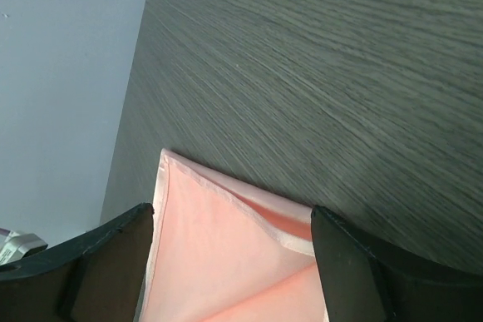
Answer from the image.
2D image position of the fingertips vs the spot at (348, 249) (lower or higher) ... Higher.
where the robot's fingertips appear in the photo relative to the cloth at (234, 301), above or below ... Above.
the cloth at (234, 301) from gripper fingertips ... 0.112 m.
